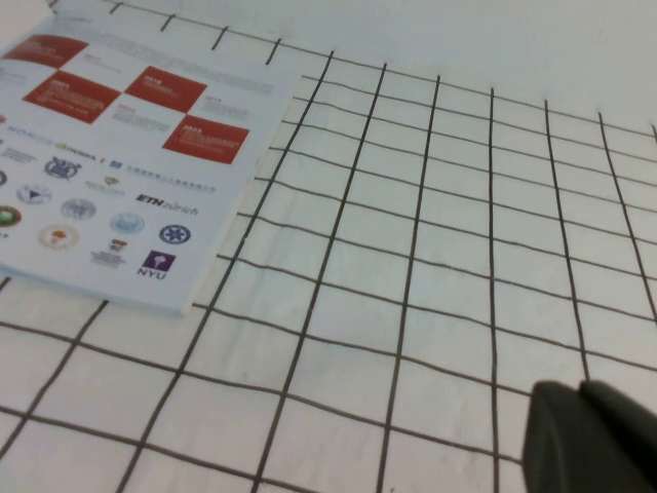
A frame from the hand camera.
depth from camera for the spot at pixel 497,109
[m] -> 0.537m
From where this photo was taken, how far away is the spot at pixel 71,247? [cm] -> 32.0cm
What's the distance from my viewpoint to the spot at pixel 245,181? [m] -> 0.393m
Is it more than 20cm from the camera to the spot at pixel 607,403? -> Nope
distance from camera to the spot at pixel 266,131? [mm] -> 442mm
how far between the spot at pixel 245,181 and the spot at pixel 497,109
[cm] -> 25.9cm
